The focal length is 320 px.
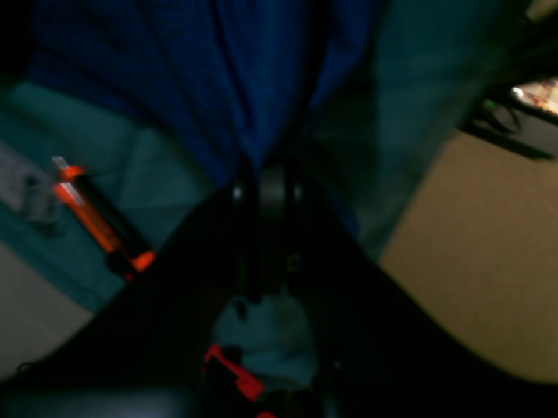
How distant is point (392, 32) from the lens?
145 mm

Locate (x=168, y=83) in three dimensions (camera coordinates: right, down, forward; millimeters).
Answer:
(-66, -74, 185)

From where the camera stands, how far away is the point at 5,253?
33.1 centimetres

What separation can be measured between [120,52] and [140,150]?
64mm

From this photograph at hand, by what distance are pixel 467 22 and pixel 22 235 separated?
396 millimetres

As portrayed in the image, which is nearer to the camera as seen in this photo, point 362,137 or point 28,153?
point 362,137

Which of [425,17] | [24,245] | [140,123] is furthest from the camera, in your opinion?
[24,245]

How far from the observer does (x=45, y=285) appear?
1.044 feet

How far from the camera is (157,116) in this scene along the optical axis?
7.86 inches

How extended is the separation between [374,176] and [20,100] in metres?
0.291

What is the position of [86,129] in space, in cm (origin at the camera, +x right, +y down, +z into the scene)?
(-14.9, -6.1, 23.9)

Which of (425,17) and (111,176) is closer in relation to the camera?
(425,17)

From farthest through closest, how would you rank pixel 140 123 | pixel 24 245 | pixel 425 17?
pixel 24 245
pixel 140 123
pixel 425 17

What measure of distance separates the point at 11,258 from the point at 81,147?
18.5cm

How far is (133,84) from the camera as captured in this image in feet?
0.638

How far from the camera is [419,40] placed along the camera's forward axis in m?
0.143

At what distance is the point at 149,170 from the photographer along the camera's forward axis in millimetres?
226

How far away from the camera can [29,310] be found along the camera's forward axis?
0.343 metres

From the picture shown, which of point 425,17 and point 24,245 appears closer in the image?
point 425,17

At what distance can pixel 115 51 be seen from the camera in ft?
0.643

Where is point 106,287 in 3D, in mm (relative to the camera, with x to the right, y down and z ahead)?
(-156, 71, 279)

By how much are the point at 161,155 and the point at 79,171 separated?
0.287 feet

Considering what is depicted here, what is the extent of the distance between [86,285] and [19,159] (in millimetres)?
128
